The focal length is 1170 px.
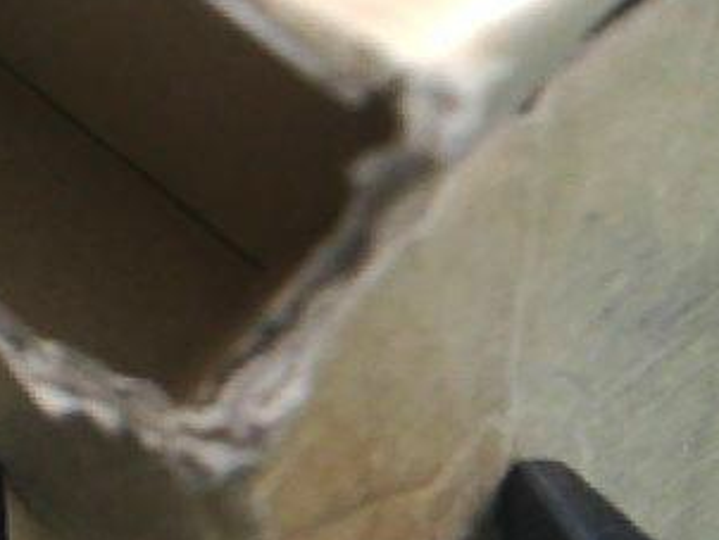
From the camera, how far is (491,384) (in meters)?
0.104

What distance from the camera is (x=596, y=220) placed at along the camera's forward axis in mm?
102

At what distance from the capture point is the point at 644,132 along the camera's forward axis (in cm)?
10.0

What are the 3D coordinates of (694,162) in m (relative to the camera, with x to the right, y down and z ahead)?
(0.030, -0.010, 0.110)

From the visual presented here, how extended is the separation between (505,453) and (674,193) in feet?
0.094

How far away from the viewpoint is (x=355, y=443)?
0.091m

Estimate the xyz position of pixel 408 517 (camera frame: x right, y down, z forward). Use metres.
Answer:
(0.004, 0.022, 0.105)

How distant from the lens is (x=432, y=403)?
98mm

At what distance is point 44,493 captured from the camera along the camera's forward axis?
115 millimetres

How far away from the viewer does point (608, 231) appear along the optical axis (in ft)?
0.345

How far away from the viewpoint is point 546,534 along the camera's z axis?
0.356 ft

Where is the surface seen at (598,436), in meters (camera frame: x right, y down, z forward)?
(0.025, 0.018, 0.130)

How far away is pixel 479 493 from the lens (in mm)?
115
